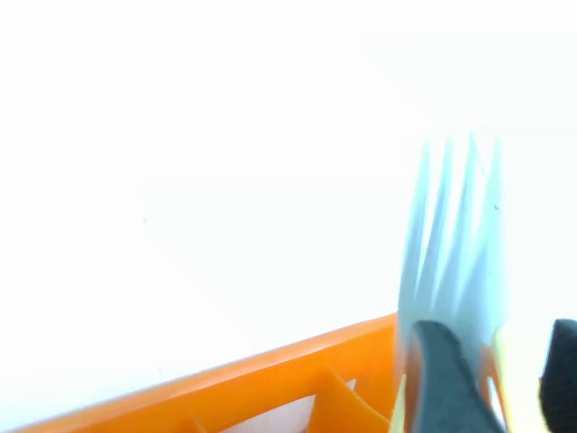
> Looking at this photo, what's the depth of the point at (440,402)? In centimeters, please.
Approx. 7.9 cm
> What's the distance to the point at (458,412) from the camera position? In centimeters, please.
Approx. 7.7 cm
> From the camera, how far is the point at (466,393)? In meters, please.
Approx. 0.082 m
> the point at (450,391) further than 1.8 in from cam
Yes
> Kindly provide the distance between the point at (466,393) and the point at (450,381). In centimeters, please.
Approx. 0.4 cm
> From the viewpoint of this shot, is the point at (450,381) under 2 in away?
No
